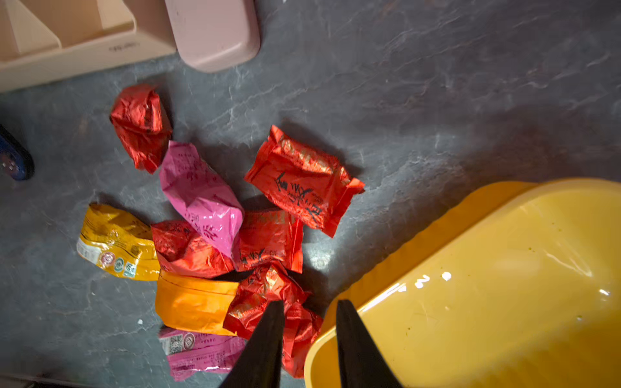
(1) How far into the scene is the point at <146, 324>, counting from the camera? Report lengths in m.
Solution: 0.30 m.
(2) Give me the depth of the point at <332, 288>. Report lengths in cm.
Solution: 23 cm.
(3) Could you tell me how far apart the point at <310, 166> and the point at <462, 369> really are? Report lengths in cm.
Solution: 23 cm.
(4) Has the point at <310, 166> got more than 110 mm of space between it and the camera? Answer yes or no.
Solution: Yes.
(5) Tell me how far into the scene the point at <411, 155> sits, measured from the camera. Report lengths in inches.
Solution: 8 in.
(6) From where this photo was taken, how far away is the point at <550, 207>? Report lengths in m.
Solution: 0.16 m.
